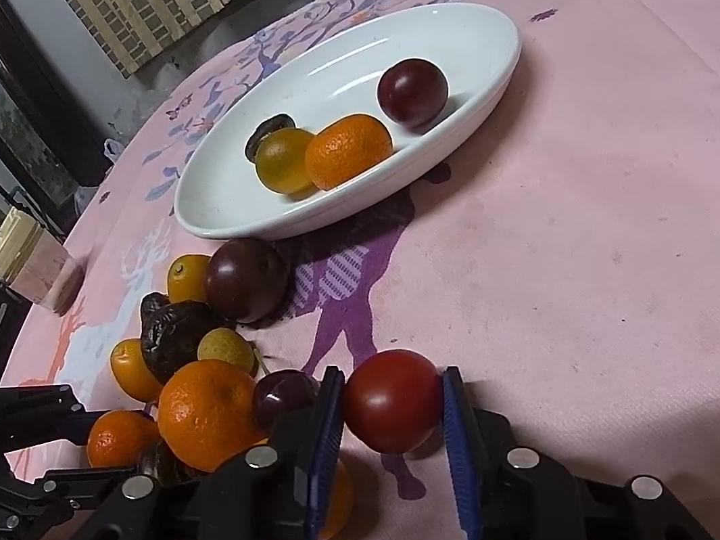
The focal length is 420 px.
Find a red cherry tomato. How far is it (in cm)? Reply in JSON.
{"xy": [395, 400], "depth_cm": 11.1}
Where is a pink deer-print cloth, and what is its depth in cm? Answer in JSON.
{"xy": [662, 254], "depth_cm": 12.5}
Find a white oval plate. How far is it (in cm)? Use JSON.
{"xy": [493, 37], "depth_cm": 23.1}
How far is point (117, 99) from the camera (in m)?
1.27
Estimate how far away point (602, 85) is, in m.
0.19
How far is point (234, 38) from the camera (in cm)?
108.2
